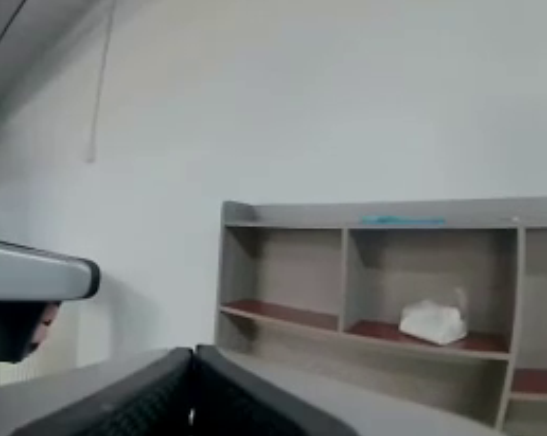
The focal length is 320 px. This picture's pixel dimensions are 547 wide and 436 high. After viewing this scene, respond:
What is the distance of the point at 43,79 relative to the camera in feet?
6.801

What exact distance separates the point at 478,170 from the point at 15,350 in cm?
79.5

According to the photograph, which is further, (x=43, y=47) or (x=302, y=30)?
(x=43, y=47)

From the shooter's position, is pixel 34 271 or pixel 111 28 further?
pixel 111 28

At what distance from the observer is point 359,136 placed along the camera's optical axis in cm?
77.3

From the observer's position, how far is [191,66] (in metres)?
1.099

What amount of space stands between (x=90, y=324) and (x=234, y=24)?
1.444 m

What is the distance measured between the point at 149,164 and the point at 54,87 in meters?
1.527

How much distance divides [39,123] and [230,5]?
1.894m

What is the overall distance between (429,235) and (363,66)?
1.448 ft

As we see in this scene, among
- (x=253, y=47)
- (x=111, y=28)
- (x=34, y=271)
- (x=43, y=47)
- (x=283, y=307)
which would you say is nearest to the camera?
(x=34, y=271)

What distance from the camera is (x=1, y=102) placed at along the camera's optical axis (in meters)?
2.935

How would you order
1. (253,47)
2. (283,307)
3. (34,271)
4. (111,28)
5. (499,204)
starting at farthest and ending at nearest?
1. (111,28)
2. (253,47)
3. (283,307)
4. (499,204)
5. (34,271)

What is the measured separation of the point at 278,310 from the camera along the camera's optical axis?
0.784m

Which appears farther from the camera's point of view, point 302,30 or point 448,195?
point 302,30

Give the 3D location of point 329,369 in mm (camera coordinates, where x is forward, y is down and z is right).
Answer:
(762, 368, 145)

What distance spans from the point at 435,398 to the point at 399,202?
1.413ft

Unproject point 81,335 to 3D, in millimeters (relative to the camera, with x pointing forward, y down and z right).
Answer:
(1359, 606, -922)

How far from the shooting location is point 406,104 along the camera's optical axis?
2.356 ft

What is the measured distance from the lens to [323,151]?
2.690 ft

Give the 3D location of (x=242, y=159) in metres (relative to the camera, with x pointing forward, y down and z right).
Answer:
(0.946, -0.175, -0.089)

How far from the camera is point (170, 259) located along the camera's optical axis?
3.509ft

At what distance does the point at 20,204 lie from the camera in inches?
79.65
